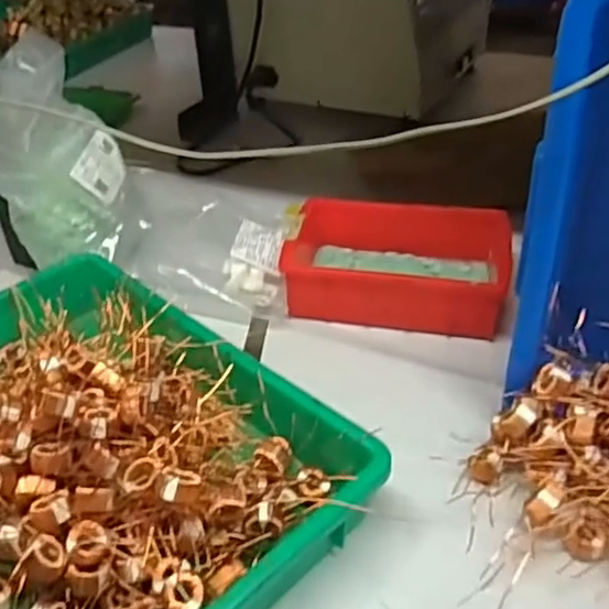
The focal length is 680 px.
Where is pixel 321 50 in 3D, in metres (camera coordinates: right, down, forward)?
(0.023, -0.357, 0.930)

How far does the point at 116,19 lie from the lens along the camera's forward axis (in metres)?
1.32

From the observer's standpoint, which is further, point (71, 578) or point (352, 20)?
point (352, 20)

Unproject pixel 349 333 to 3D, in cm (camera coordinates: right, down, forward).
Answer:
(4.1, 2.5, 63.1)

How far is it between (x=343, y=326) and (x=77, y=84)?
794mm

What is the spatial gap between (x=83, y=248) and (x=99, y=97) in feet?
1.60

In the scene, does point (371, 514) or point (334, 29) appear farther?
point (334, 29)

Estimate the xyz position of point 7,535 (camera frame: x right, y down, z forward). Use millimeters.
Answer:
(-172, 133, 391)

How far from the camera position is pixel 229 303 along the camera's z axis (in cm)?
62.5

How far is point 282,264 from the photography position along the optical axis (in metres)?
0.61

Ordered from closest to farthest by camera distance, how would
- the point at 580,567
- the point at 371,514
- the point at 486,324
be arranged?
the point at 580,567 → the point at 371,514 → the point at 486,324

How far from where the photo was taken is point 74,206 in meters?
0.62

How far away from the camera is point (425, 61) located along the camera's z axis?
2.957 feet

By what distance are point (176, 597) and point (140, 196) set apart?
481mm

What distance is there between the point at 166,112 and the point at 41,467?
748 millimetres

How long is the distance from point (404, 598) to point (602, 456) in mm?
157

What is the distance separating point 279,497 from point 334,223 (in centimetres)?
34.9

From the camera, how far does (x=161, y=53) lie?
4.577 ft

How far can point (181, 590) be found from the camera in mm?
372

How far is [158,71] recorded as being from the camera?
1296 mm

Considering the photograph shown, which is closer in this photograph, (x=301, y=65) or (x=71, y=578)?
(x=71, y=578)

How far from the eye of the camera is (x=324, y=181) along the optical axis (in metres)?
1.01

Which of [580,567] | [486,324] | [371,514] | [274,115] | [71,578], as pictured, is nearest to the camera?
[71,578]
